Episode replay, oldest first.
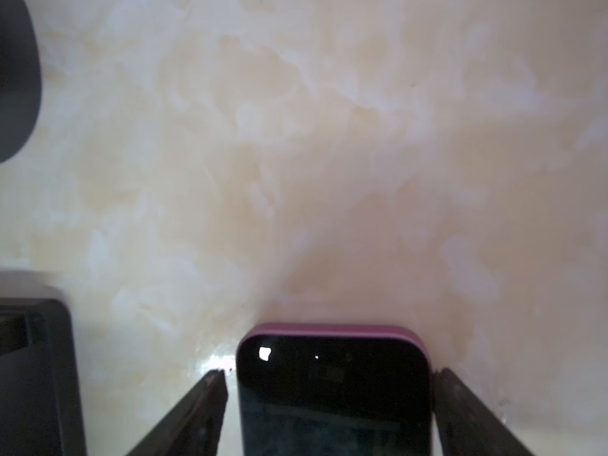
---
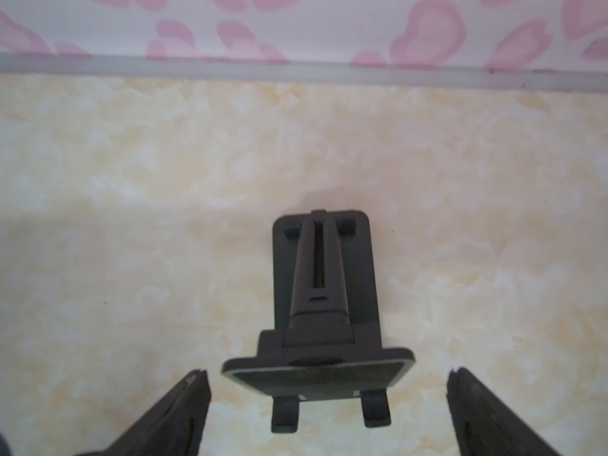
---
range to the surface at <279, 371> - 9.4 centimetres
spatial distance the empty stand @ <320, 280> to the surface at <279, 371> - 5.1 centimetres
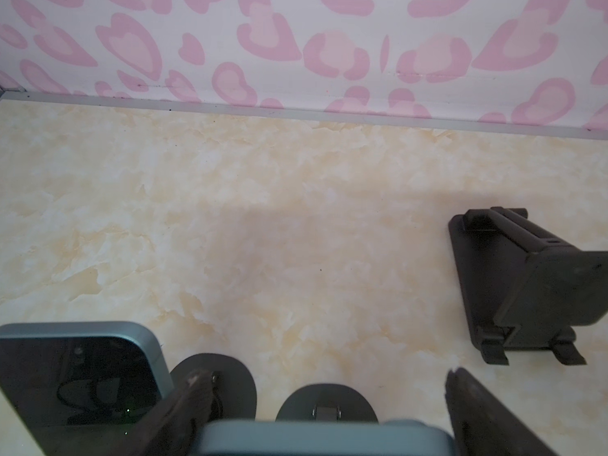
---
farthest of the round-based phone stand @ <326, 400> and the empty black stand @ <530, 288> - the round-based phone stand
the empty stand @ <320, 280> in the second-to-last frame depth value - 13.6 centimetres
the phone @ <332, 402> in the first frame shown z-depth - 9.8 centimetres
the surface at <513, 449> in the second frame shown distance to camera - 5.9 centimetres
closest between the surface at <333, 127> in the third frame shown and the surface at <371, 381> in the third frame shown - the surface at <371, 381> in the third frame shown
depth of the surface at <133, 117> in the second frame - 24.4 centimetres
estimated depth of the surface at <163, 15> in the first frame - 11.1 centimetres
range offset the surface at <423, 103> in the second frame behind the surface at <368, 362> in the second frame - 12.7 centimetres
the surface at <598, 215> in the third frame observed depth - 24.2 centimetres
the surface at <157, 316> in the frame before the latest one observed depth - 20.4 centimetres
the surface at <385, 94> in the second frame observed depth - 22.2 centimetres
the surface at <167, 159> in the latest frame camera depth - 34.2 centimetres
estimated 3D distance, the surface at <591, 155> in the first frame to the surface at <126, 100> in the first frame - 17.2 centimetres
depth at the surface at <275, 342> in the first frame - 10.0 centimetres
